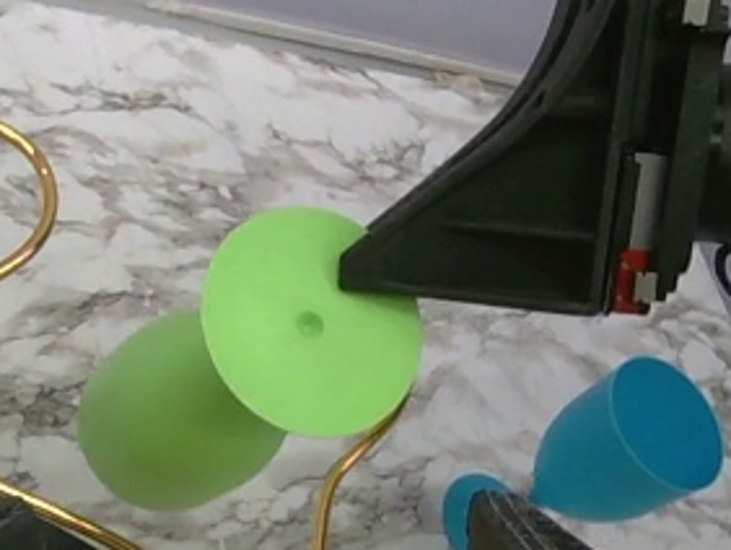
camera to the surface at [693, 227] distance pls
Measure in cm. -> 30.7 cm
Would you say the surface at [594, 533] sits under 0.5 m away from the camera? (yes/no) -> no
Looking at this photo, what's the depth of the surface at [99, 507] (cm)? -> 53.5 cm
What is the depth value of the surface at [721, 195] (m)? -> 0.318 m
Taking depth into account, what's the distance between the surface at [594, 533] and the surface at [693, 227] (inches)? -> 18.4 in
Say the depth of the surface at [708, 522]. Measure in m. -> 0.799 m
